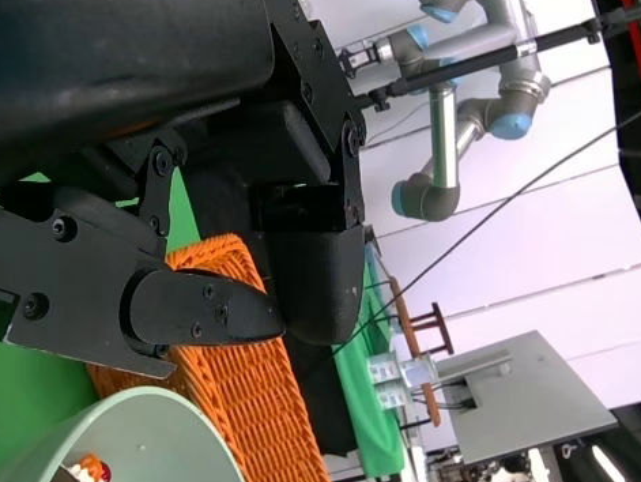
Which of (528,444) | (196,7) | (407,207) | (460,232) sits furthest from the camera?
(460,232)

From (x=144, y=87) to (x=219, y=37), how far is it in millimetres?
17

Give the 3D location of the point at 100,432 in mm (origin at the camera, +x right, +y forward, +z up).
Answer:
(-96, 227, -83)

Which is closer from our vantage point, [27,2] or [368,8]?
[27,2]

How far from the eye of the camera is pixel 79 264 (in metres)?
0.088

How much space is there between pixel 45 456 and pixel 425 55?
4.753ft

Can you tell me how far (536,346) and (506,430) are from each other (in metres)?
0.359

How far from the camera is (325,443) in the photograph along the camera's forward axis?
997 mm

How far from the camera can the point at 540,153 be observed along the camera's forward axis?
76.66 inches

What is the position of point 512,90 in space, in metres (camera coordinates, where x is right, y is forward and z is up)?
(0.579, 1.650, 0.457)

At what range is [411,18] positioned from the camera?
6.190ft

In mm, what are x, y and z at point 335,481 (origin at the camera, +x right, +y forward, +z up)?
(27, 1022, -454)

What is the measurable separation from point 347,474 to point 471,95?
1.271 meters

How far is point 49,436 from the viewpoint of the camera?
17.0cm

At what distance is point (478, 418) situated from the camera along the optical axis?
139.1cm

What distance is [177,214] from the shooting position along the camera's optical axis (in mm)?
554

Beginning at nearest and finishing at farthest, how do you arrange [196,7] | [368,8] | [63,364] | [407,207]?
[196,7]
[63,364]
[407,207]
[368,8]

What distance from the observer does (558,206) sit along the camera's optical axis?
2.005 metres

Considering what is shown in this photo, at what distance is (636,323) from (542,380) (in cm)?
100.4

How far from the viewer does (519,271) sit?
82.74 inches

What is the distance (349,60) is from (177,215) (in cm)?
102.0

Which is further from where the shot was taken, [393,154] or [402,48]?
[393,154]

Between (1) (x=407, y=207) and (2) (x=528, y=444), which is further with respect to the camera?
(1) (x=407, y=207)
